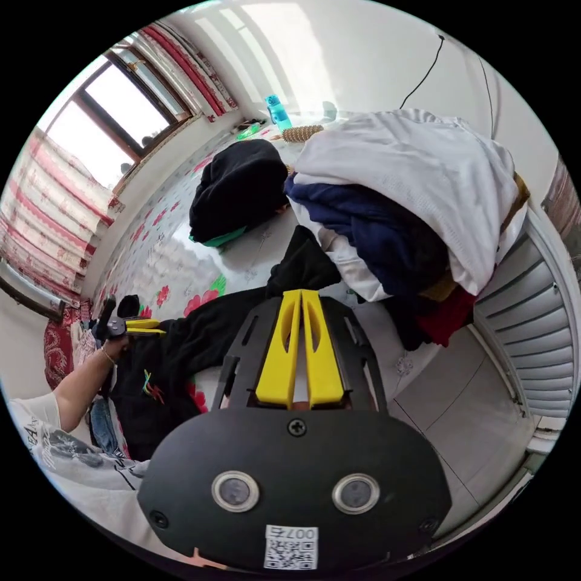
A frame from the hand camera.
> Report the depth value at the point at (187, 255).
That's 55.2 cm.
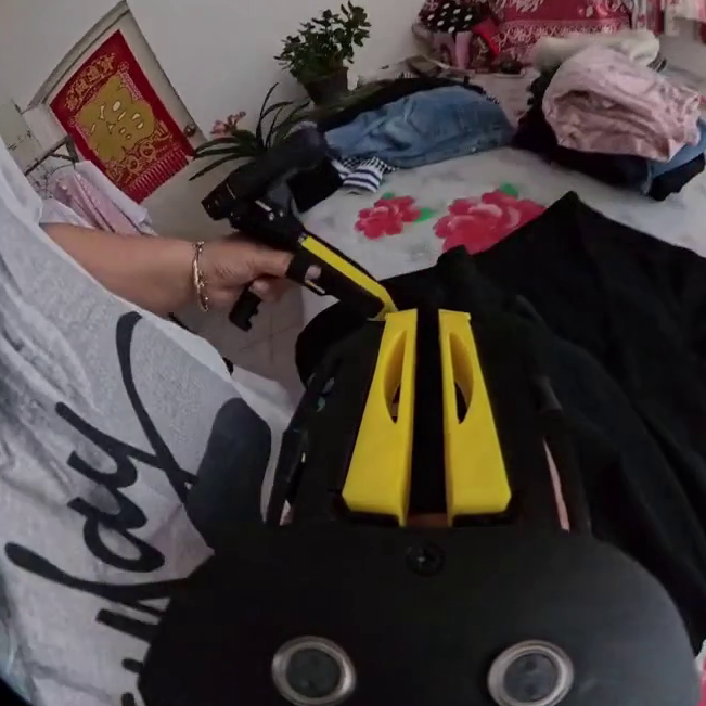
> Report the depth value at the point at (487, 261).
That's 39.7 cm.
